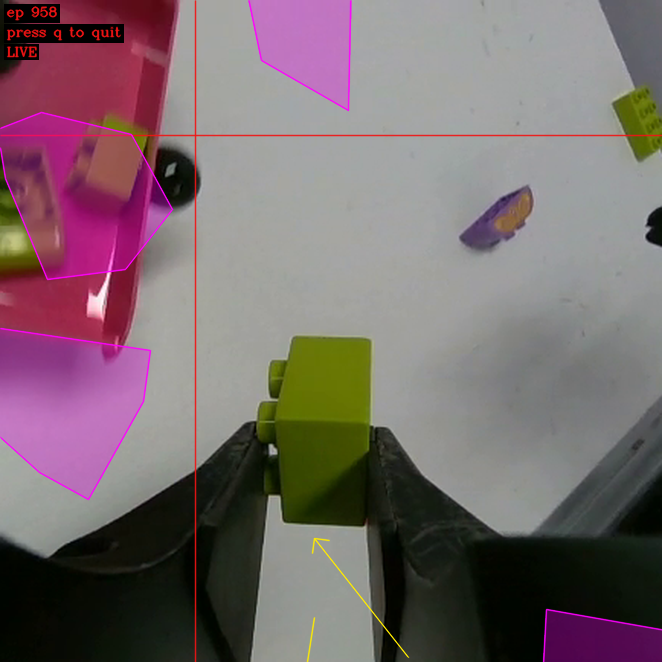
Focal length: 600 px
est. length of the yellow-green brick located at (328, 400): 4.6cm
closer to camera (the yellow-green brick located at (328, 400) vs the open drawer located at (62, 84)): the yellow-green brick
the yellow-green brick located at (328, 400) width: 2.5cm
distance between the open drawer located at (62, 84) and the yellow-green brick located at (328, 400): 23.6cm
